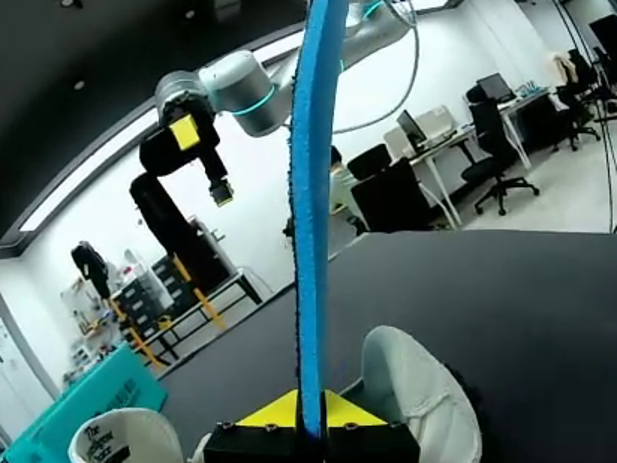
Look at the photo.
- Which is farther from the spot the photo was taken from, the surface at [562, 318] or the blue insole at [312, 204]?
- Of the surface at [562, 318] and the blue insole at [312, 204], the camera is farther from the surface at [562, 318].
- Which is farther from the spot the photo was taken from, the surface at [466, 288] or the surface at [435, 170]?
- Of the surface at [466, 288] and the surface at [435, 170], the camera is farther from the surface at [435, 170].
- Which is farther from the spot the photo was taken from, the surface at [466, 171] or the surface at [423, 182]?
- Of the surface at [466, 171] and the surface at [423, 182], the camera is farther from the surface at [423, 182].
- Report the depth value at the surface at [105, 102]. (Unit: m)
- The estimated depth of the surface at [105, 102] from the camera is 2.56 meters.
